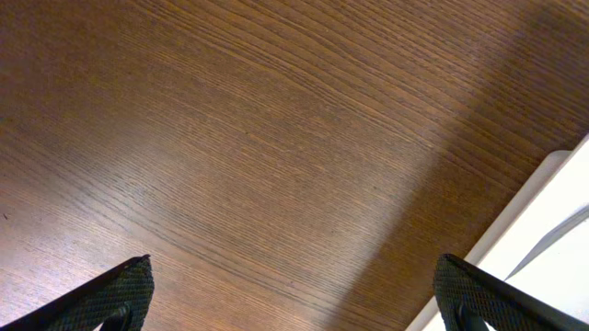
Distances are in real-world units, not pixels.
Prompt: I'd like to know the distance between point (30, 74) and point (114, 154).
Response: roughly 82 mm

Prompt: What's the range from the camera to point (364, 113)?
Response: roughly 204 mm

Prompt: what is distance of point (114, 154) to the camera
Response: roughly 232 mm

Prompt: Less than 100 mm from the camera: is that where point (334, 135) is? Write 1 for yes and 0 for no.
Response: 0

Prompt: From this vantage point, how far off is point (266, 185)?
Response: roughly 227 mm

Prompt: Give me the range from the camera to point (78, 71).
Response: roughly 215 mm

